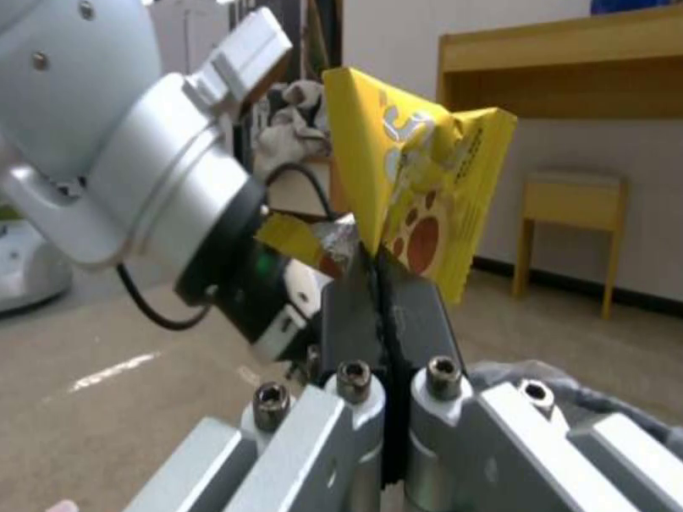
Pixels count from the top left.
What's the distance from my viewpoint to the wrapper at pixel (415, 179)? 13.7 cm
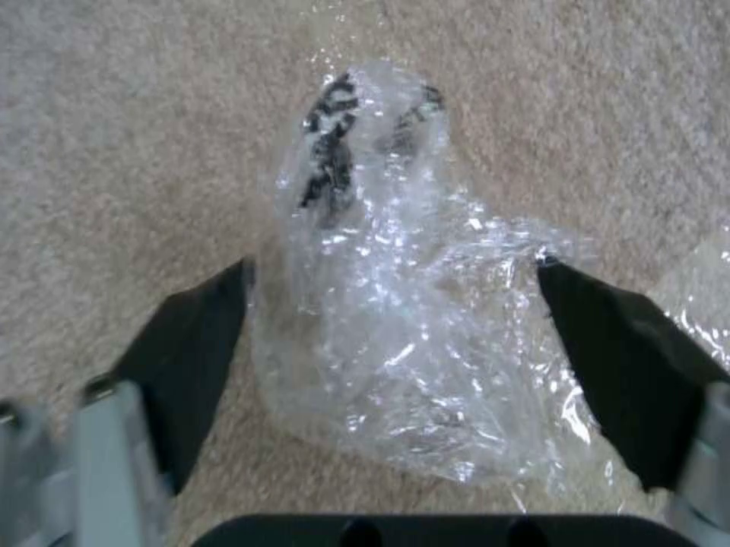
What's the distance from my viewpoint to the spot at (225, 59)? 16.8 cm
